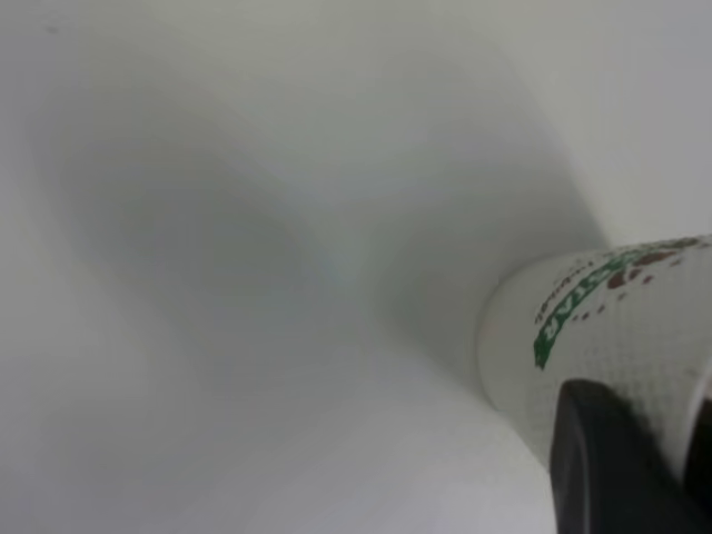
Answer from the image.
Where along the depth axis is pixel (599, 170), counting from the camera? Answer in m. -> Its depth is about 0.23 m.
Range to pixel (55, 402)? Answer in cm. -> Close to 20 cm.
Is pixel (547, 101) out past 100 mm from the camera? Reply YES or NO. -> YES.
